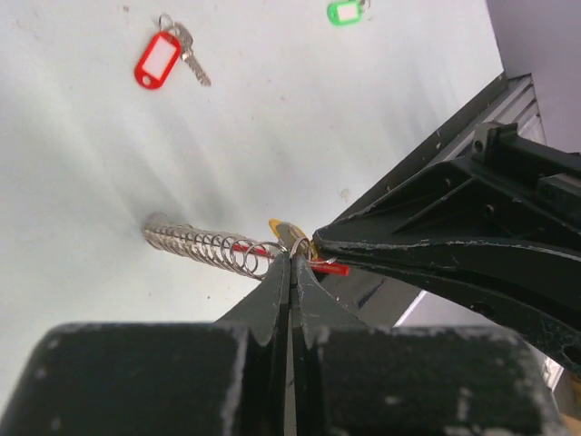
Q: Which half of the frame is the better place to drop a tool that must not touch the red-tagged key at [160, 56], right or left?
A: right
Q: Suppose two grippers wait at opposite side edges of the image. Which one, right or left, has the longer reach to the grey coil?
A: right
